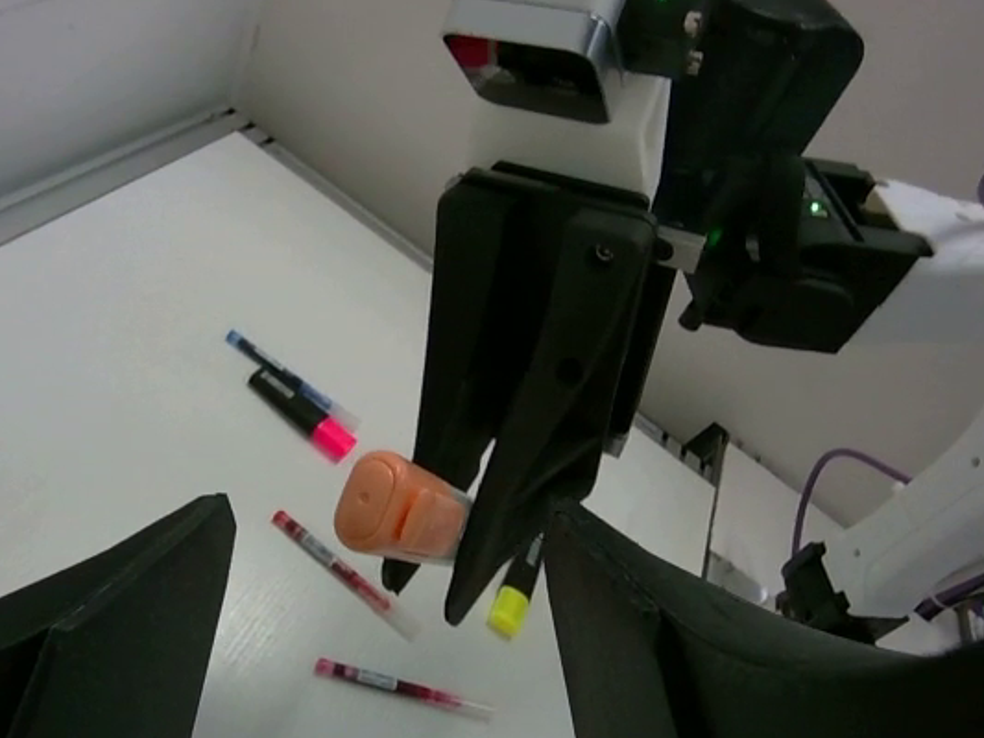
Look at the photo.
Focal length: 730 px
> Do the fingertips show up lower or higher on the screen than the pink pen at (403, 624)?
higher
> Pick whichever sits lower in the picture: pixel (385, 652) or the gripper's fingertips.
pixel (385, 652)
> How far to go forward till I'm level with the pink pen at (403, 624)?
15.7 cm
